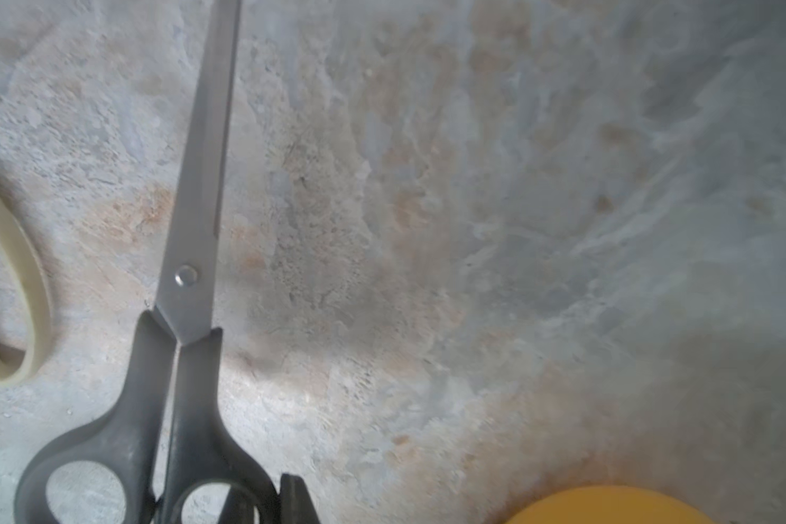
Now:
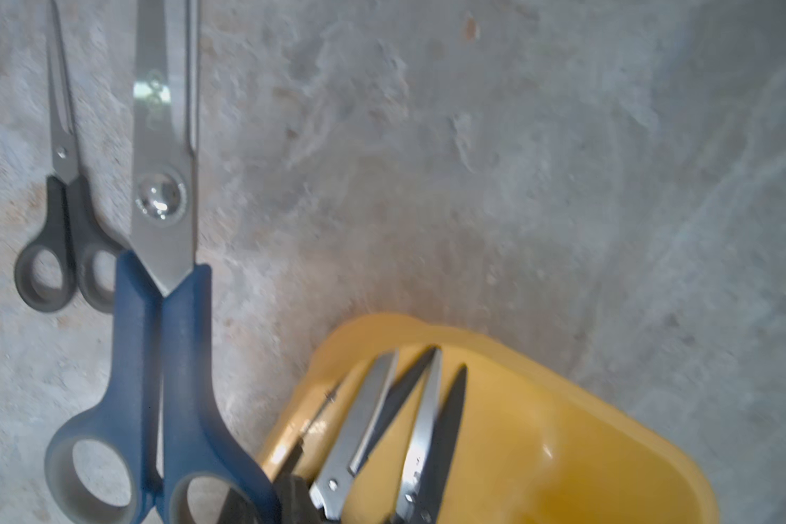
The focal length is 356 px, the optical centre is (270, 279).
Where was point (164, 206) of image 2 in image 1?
moved
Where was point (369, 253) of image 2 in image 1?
[644, 399]
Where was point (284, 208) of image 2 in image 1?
[542, 311]
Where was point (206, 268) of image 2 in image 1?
moved
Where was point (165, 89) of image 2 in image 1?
moved
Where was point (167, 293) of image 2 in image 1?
moved
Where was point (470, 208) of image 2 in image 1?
out of view
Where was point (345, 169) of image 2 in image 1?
[661, 277]
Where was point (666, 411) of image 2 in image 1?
out of view
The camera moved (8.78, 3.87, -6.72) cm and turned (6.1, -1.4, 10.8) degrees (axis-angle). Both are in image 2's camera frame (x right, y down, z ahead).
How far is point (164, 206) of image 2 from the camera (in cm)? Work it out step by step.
Same point in image 1: it moved, so can't triangulate
Estimated depth ≈ 7.5 cm
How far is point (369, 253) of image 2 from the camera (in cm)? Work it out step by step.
Same point in image 1: (644, 399)
Lens distortion: small, but non-square pixels can throw off triangulation
Estimated depth ≈ 18.4 cm
